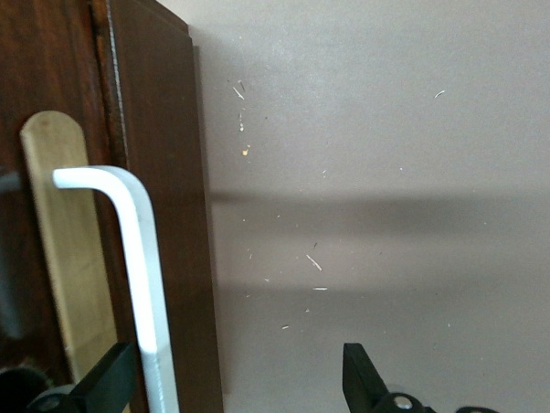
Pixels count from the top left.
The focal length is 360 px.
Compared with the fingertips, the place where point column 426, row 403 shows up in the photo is lower.
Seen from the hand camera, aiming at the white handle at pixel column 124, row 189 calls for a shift up.
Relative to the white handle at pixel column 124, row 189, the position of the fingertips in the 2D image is lower.
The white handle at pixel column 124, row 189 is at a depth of 13.1 centimeters.
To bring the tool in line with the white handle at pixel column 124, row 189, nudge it left.
